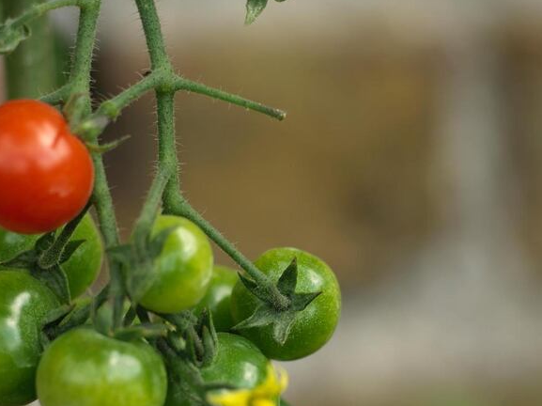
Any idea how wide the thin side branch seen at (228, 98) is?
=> The thin side branch seen at (228, 98): about 0.2 centimetres.
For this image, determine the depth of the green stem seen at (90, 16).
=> Its depth is about 33.7 centimetres.
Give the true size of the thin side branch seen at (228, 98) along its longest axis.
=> 2.1 centimetres, roughly.
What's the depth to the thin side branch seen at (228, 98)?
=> Estimated at 34.1 centimetres.
